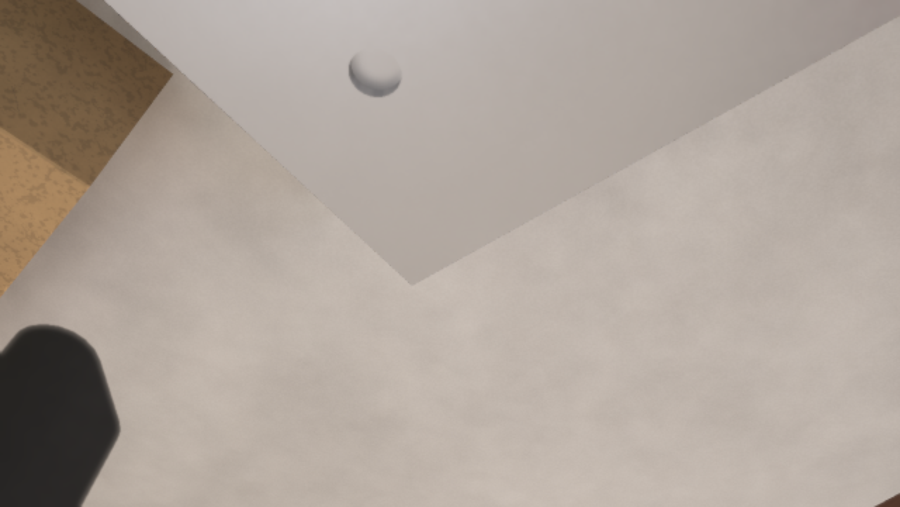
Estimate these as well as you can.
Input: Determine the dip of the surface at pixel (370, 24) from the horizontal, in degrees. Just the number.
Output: 0
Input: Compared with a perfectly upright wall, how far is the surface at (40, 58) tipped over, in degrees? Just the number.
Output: 0
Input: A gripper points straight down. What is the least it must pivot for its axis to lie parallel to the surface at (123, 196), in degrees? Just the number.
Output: 90
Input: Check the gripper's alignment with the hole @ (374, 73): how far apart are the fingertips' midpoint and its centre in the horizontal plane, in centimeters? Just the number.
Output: 4
